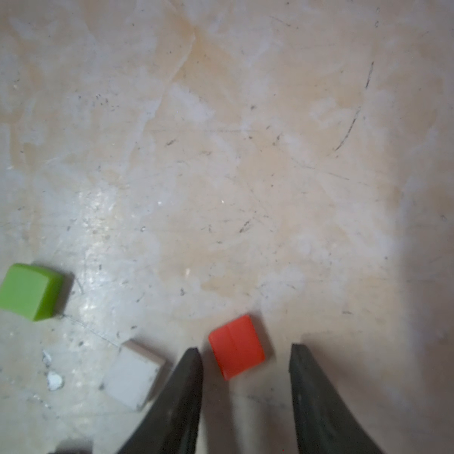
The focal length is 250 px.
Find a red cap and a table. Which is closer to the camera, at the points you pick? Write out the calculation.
Red cap: pixel (237, 347), depth ≈ 9.5 cm
Table: pixel (272, 157), depth ≈ 11.6 cm
Comparison: 9.5 < 11.6
Closer: red cap
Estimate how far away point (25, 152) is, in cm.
11.7
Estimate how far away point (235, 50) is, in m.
0.13
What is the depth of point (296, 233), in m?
0.11
